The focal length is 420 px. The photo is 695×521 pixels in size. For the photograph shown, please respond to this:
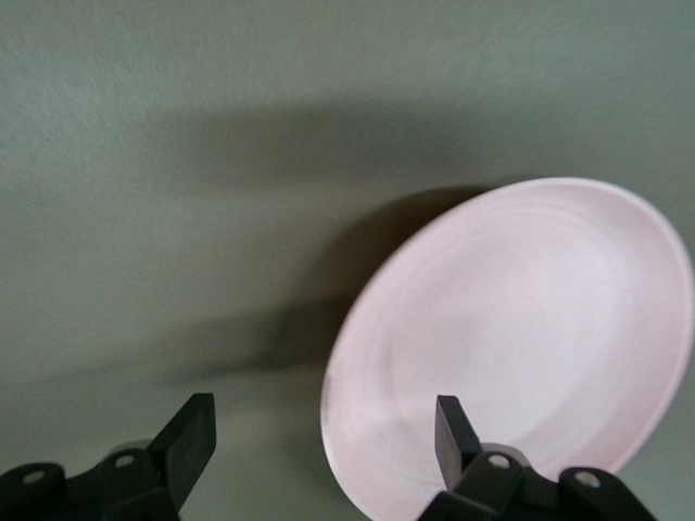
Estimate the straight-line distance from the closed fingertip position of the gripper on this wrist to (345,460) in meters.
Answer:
0.059

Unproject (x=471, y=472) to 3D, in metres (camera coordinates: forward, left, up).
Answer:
(0.103, -0.030, -0.051)

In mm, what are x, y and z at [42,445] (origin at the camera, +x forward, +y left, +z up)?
(192, 142, -83)

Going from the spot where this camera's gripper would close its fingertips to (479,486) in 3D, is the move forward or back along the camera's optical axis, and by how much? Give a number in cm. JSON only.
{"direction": "back", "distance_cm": 6.8}

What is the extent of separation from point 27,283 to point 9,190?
0.038 meters

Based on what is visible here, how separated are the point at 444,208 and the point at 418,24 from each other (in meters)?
0.082

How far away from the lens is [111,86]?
0.158m

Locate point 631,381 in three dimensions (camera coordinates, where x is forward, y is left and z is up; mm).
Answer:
(248, -167, -69)

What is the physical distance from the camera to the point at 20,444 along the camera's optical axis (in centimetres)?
18.9

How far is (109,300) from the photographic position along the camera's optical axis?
180mm

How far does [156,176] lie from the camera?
0.561ft

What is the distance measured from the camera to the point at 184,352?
0.195 metres

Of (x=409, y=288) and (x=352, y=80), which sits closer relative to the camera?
(x=352, y=80)

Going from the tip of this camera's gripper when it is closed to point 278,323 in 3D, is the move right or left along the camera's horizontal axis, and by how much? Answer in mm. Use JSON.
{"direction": "left", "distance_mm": 25}

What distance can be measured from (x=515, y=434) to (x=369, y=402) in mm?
103

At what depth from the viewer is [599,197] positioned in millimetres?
202

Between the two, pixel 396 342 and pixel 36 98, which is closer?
pixel 36 98

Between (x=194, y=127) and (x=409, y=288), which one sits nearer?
(x=194, y=127)

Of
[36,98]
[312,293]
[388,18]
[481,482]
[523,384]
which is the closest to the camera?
[481,482]

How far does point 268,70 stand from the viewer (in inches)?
6.68

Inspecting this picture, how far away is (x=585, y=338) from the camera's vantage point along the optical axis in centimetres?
24.7

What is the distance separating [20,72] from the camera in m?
0.151

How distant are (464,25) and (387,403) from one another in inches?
7.36

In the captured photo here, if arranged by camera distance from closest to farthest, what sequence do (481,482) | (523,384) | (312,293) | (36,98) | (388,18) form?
(481,482)
(36,98)
(388,18)
(312,293)
(523,384)

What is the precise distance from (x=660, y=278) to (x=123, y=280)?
269 mm

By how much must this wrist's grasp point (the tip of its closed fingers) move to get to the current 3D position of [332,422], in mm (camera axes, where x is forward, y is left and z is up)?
(40, -2, -14)
